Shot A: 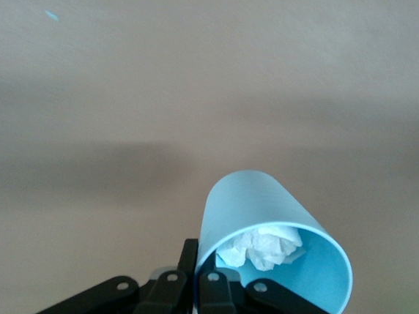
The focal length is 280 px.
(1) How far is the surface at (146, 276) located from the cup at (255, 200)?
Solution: about 30.7 cm
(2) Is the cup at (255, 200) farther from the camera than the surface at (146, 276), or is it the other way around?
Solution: the surface at (146, 276)
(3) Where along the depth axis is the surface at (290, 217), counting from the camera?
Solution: about 13.4 cm
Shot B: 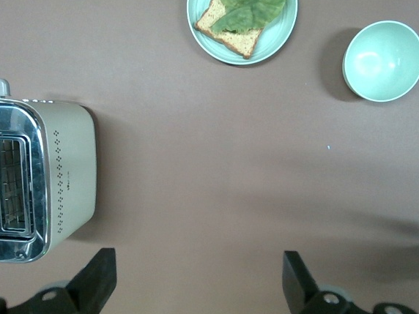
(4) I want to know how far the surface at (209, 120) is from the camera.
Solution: about 56.5 cm
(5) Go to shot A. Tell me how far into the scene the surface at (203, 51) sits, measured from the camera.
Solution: about 31.1 cm
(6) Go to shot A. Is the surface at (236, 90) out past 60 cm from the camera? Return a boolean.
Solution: false
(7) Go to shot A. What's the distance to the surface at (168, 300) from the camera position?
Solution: about 9.8 cm
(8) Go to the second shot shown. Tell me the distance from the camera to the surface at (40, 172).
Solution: about 42.2 cm
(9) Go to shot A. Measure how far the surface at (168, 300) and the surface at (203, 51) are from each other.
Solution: about 26.9 cm
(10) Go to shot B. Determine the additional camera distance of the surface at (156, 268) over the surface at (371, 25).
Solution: about 15.0 cm
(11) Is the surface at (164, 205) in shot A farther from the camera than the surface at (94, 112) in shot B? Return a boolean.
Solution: false
